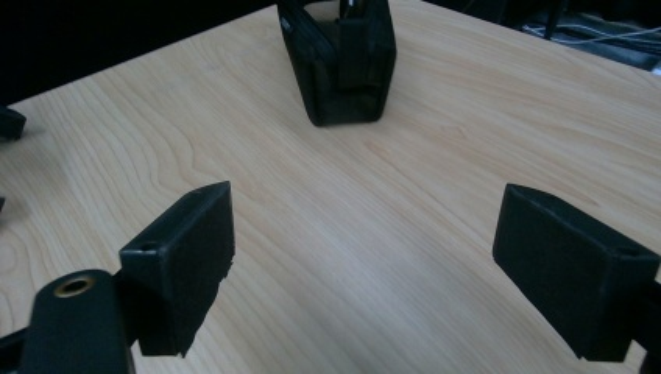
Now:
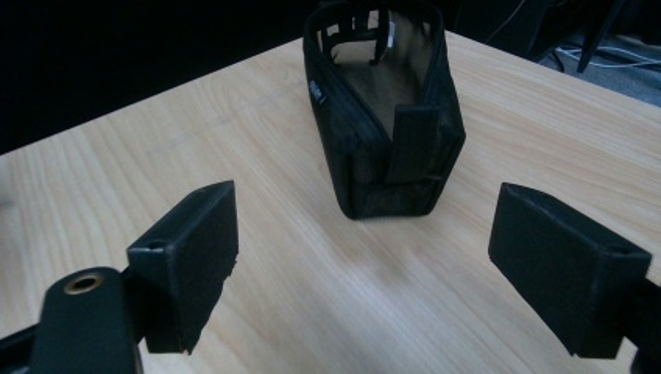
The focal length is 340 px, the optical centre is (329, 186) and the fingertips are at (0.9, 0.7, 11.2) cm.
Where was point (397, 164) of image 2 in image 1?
[344, 67]
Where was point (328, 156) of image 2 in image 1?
[299, 81]
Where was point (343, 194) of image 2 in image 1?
[310, 102]
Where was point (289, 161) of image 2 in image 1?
[268, 92]
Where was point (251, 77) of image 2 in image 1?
[235, 35]
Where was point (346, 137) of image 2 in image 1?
[308, 53]
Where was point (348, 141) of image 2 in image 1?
[309, 55]
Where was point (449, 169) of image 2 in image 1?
[389, 78]
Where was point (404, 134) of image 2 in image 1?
[346, 41]
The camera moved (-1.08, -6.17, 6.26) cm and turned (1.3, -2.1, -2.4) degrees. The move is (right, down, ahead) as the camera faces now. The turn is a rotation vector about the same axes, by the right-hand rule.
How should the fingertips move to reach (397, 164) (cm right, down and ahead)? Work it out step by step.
Same point in image 1: (344, 67)
Lens distortion: small
With the camera's turn undone = (344, 67) rotated by (-1.3, 2.1, 2.4) degrees = (361, 76)
Parallax in y = 76 − 164 = -88 px
Pixels from centre = 76 − 186 = -110 px
Depth = (focal length × move down − pixels from centre × move ahead) / parallax = (340 × (-6.17) − (-110) × 6.26) / (-88) = (-2097.8 − (-688.6)) / (-88) = -1409.2 / (-88) = 16.0 cm
Right of the camera = (x − centre x) × depth / focal length = (397 − 329) × 16.0 / 340 = 3.2 cm
Down from the camera = (y − centre y) × depth / focal length = (164 − 186) × 16.0 / 340 = -1.0 cm
From the fingertips = (right, down, depth) − fingertips = (3.2, -1.0, 16.0) − (0.9, 0.7, 11.2) = (2.3, -1.7, 4.8) cm
Between the fingers? no
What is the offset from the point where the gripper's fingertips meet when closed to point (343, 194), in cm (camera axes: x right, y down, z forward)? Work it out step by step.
Same point in image 1: (310, 102)
Lens distortion: small
With the camera's turn undone = (310, 102) rotated by (-1.3, 2.1, 2.4) degrees = (326, 110)
Parallax in y = 110 − 194 = -84 px
Pixels from centre = 110 − 186 = -76 px
Depth = (focal length × move down − pixels from centre × move ahead) / parallax = (340 × (-6.17) − (-76) × 6.26) / (-84) = (-2097.8 − (-475.76)) / (-84) = -1622.04 / (-84) = 19.3 cm
Right of the camera = (x − centre x) × depth / focal length = (343 − 329) × 19.3 / 340 = 0.8 cm
Down from the camera = (y − centre y) × depth / focal length = (194 − 186) × 19.3 / 340 = 0.5 cm
From the fingertips = (right, down, depth) − fingertips = (0.8, 0.5, 19.3) − (0.9, 0.7, 11.2) = (-0.1, -0.2, 8.1) cm
Between the fingers? no
